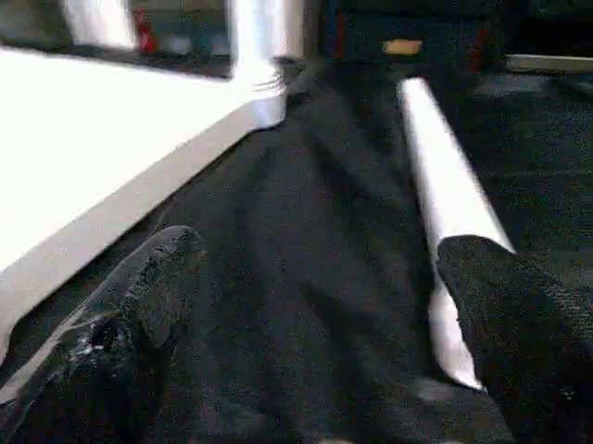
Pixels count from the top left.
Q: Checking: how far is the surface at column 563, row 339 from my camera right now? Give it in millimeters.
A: Maybe 61 millimeters.
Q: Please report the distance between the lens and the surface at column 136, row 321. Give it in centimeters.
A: Estimated at 6.6 centimeters.
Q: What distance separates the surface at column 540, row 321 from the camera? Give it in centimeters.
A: About 6.5 centimeters.
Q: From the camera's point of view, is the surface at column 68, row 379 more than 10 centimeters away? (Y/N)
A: N.
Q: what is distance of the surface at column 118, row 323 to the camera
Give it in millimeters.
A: Maybe 62 millimeters.
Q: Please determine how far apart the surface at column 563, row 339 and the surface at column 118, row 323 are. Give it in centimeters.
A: About 7.5 centimeters.
